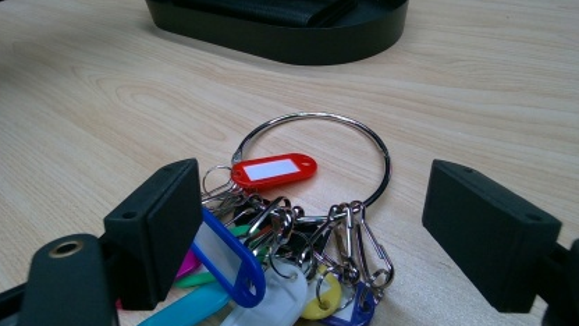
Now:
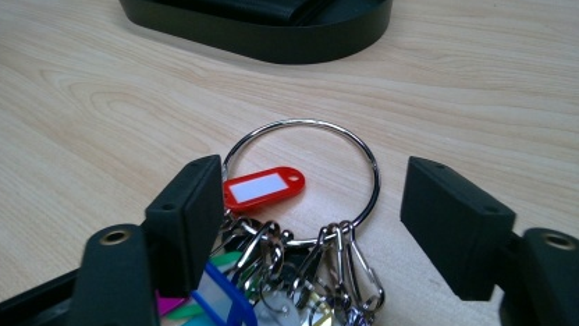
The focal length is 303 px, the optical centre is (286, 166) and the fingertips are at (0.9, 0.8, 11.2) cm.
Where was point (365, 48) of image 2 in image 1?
[379, 52]
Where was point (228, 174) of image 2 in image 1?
[242, 156]
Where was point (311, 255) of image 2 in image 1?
[319, 230]
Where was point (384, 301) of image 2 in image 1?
[393, 278]
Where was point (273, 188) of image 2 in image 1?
[285, 171]
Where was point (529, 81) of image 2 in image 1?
[543, 84]
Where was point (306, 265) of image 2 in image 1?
[315, 239]
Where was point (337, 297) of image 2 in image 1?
[345, 270]
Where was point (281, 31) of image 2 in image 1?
[300, 32]
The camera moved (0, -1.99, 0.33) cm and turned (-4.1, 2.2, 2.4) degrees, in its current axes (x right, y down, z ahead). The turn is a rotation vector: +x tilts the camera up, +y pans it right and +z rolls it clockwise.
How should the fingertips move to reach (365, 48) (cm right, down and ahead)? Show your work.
Same point in image 1: (379, 52)
Lens distortion: small
Without the rotation = (379, 52) rotated by (4.1, -2.2, -2.4) degrees = (364, 24)
Disparity in y = 24 - 48 = -24 px
Pixels from centre = 24 - 166 = -142 px
Depth = (focal length × move down - pixels from centre × move ahead) / disparity = (303 × (-1.99) - (-142) × 0.33) / (-24) = (-602.97 - (-46.86)) / (-24) = -556.11 / (-24) = 23.2 cm
Right of the camera = (x - centre x) × depth / focal length = (365 - 286) × 23.2 / 303 = 6.0 cm
Down from the camera = (y - centre y) × depth / focal length = (48 - 166) × 23.2 / 303 = -9.0 cm
From the fingertips = (right, down, depth) - fingertips = (6.0, -9.0, 23.2) - (0.9, 0.8, 11.2) = (5.1, -9.8, 12.0) cm
Between the fingers? no
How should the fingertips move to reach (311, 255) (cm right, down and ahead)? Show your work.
Same point in image 1: (319, 230)
Lens distortion: small
Without the rotation = (319, 230) rotated by (4.1, -2.2, -2.4) degrees = (309, 206)
Disparity in y = 206 - 255 = -49 px
Pixels from centre = 206 - 166 = 40 px
Depth = (focal length × move down - pixels from centre × move ahead) / disparity = (303 × (-1.99) - 40 × 0.33) / (-49) = (-602.97 - 13.2) / (-49) = -616.17 / (-49) = 12.6 cm
Right of the camera = (x - centre x) × depth / focal length = (311 - 286) × 12.6 / 303 = 1.0 cm
Down from the camera = (y - centre y) × depth / focal length = (255 - 166) × 12.6 / 303 = 3.7 cm
From the fingertips = (right, down, depth) - fingertips = (1.0, 3.7, 12.6) - (0.9, 0.8, 11.2) = (0.1, 2.9, 1.4) cm
Between the fingers? no
